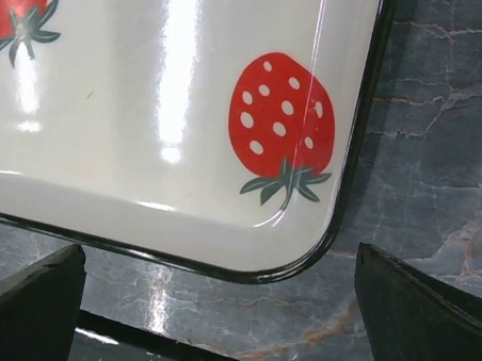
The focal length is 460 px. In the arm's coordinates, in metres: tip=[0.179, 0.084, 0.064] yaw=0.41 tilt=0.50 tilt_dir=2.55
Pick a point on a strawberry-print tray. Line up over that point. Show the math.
Strawberry-print tray: pixel (103, 93)
Going straight down, the gripper lands at: (257, 183)
Gap right in the image ≈ -0.069 m
Gap up in the image ≈ 0.034 m
Image right, in the arm's axes = (cos(yaw), sin(yaw)) = (cos(0.41), sin(0.41)) = (0.917, 0.399)
Image up, in the arm's axes = (-sin(yaw), cos(yaw)) = (-0.399, 0.917)
Move = gap right × image right + gap up × image up = -0.069 × (0.917, 0.399) + 0.034 × (-0.399, 0.917) = (-0.077, 0.004) m
Target = tip + move = (0.179, 0.084) + (-0.077, 0.004) = (0.102, 0.088) m
Distance to move = √((-0.077)² + 0.004²) = 0.077 m
Lined up before the move (within 0.02 m)? 0.077 ≥ 0.02, so no
